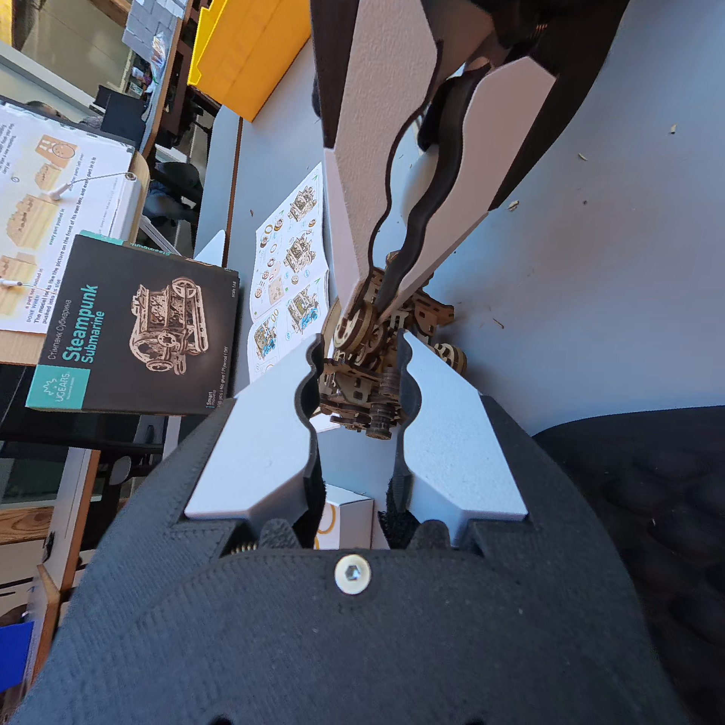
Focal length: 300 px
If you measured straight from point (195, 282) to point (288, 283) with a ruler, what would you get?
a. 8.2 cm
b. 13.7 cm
b
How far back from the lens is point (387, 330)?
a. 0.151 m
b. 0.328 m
a
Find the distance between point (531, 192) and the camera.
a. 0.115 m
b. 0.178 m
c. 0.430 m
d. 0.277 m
b
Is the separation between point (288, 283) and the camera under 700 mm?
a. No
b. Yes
b
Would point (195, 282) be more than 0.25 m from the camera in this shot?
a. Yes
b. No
a
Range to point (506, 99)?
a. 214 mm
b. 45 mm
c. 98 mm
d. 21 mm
c
